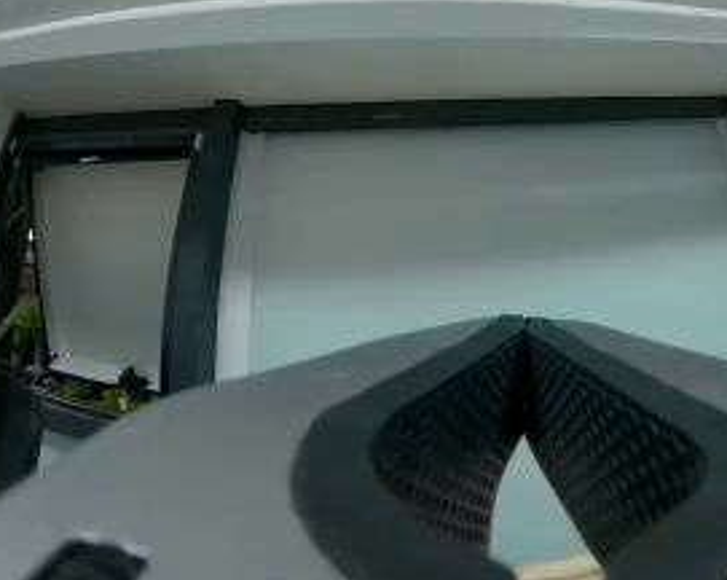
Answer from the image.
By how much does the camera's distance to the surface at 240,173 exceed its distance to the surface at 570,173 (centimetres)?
18.9 centimeters
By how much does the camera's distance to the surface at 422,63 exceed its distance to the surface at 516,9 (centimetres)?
13.8 centimeters
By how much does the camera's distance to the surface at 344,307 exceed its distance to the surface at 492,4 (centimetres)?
36.4 centimeters
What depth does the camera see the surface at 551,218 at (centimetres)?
102.3 centimeters
